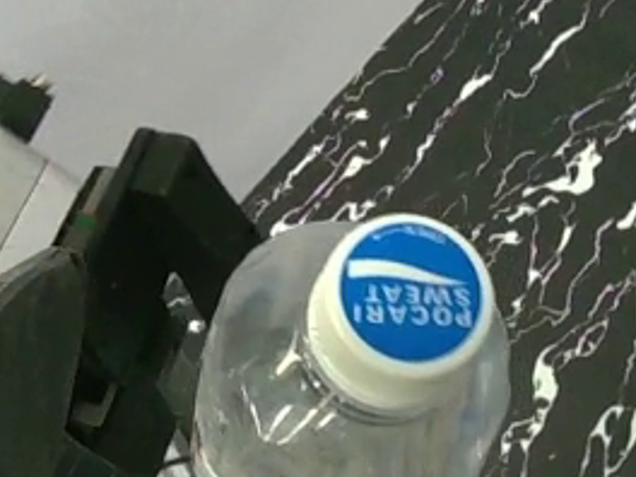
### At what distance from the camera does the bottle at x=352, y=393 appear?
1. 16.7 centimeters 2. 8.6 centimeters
1

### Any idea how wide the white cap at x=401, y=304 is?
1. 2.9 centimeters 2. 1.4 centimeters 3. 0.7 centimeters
1

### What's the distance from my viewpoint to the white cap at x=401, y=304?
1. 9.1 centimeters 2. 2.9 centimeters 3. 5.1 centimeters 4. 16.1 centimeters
4

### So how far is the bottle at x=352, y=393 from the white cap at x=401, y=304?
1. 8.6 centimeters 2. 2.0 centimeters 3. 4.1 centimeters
2

